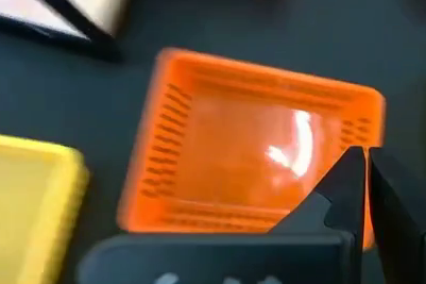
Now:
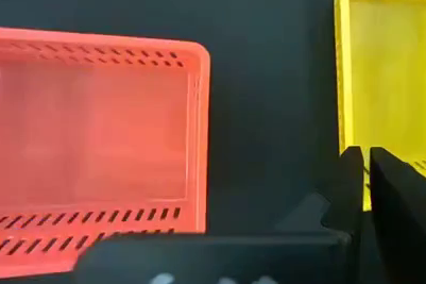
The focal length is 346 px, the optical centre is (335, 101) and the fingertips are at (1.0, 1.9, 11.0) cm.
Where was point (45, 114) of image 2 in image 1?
[242, 135]
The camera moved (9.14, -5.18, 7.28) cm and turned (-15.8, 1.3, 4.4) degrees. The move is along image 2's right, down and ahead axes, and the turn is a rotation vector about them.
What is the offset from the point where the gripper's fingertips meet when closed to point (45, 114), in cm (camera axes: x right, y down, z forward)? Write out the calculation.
Match in image 1: (242, 135)
Lens distortion: small
Without the rotation = (242, 135) rotated by (15.8, -1.3, -4.4) degrees = (232, 46)
Shift in x = 232 - 45 = 187 px
Pixels from centre = 232 - 335 = -103 px
Depth = (focal length · move right - pixels from centre · move ahead) / shift = (346 · 9.14 - (-103) · 7.28) / 187 = (3162.44 - (-749.84)) / 187 = 3912.28 / 187 = 20.9 cm
Right of the camera ≈ -17.8 cm
Down from the camera ≈ 0.8 cm
Offset = (right, down, depth) - fingertips = (-17.8, 0.8, 20.9) - (1.0, 1.9, 11.0) = (-18.8, -1.1, 9.9) cm
Is that point where the fingertips would close? no
